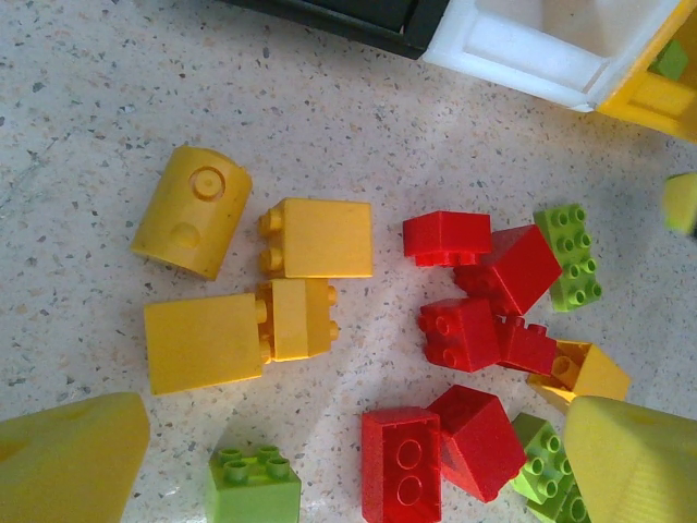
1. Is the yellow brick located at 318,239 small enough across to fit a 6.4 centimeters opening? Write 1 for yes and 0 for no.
1
